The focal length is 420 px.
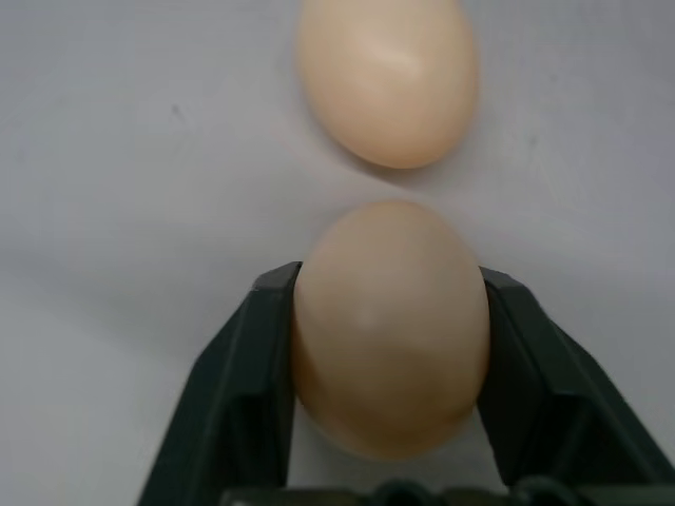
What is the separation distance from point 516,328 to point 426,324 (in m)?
0.02

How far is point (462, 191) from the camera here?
0.328 feet

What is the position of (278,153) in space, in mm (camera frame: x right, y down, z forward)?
(-15, -26, 105)

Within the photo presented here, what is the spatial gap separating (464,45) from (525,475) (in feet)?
0.27

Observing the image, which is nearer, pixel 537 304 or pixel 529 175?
pixel 537 304

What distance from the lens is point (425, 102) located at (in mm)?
85

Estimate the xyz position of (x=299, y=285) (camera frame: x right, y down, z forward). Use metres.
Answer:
(-0.007, 0.006, 0.080)

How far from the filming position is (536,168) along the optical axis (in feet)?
0.34

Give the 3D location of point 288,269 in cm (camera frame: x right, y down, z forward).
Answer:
(-1.0, 0.3, 8.8)

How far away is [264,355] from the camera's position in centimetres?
6.3

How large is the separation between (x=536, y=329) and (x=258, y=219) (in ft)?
0.21

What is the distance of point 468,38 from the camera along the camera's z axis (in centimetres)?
8.8

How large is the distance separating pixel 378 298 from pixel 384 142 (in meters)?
0.04

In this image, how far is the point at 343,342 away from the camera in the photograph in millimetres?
69

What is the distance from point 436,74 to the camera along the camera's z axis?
8.4 cm

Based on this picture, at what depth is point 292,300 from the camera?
0.263 ft

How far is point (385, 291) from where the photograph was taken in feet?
0.23

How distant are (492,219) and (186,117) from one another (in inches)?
3.20

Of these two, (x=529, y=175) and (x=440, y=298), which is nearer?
(x=440, y=298)

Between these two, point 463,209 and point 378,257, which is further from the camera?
point 463,209
